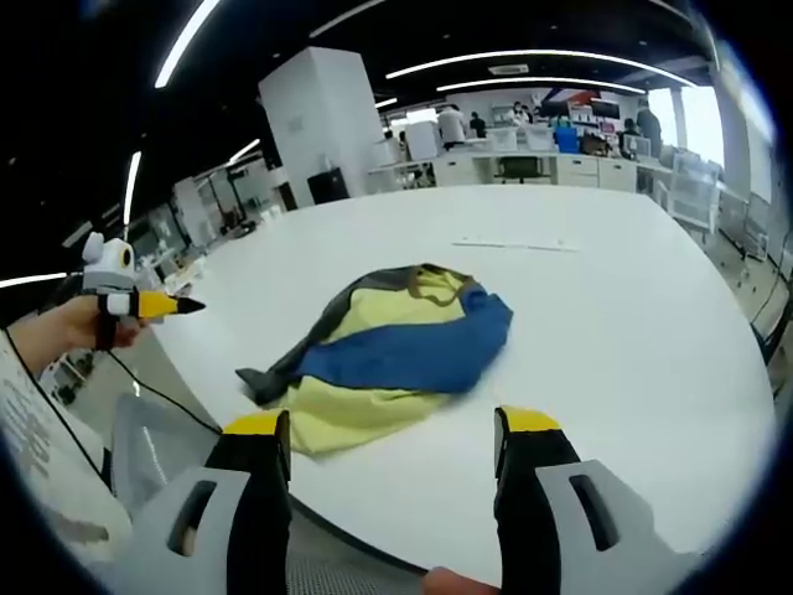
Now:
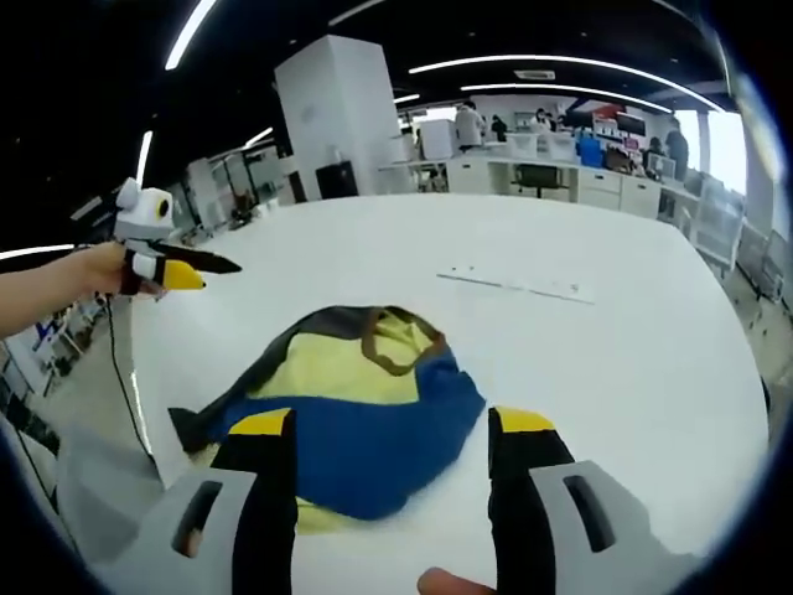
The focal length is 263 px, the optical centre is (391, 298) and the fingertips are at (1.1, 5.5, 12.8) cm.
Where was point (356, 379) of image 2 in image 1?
[414, 310]
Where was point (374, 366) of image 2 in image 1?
[425, 301]
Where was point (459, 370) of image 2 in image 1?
[487, 294]
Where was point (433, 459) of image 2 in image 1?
[484, 350]
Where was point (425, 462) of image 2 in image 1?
[479, 352]
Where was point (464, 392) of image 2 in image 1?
[495, 305]
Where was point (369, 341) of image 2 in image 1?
[414, 289]
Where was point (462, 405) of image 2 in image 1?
[497, 314]
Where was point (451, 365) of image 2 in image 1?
[482, 292]
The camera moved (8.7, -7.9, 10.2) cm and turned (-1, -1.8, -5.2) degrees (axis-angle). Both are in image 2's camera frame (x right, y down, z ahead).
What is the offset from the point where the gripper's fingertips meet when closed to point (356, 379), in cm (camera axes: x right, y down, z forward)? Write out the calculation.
In image 1: (414, 310)
Lens distortion: small
With the camera's turn undone = (414, 310) rotated by (1, 1.8, 5.2) degrees = (421, 308)
Shift in y = 308 - 379 = -71 px
Pixels from centre = 308 - 298 = 10 px
Depth = (focal length * move down - pixels from centre * move ahead) / shift = (263 * (-7.9) - 10 * 10.2) / (-71) = (-2077.7 - 102) / (-71) = -2179.7 / (-71) = 30.7 cm
Right of the camera: about -4.3 cm
Down from the camera: about 10.0 cm
Offset = (right, down, depth) - fingertips = (-4.3, 10.0, 30.7) - (1.1, 5.5, 12.8) = (-5.4, 4.5, 17.9) cm
Is that point where the fingertips would close? no
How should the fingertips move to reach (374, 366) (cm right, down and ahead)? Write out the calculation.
In image 1: (425, 301)
Lens distortion: small
With the camera's turn undone = (425, 301) rotated by (1, 1.8, 5.2) degrees = (433, 300)
Shift in y = 300 - 366 = -66 px
Pixels from centre = 300 - 298 = 2 px
Depth = (focal length * move down - pixels from centre * move ahead) / shift = (263 * (-7.9) - 2 * 10.2) / (-66) = (-2077.7 - 20.4) / (-66) = -2098.1 / (-66) = 31.8 cm
Right of the camera: about -2.1 cm
Down from the camera: about 8.5 cm
Offset = (right, down, depth) - fingertips = (-2.1, 8.5, 31.8) - (1.1, 5.5, 12.8) = (-3.2, 3.0, 19.0) cm
Is that point where the fingertips would close? no
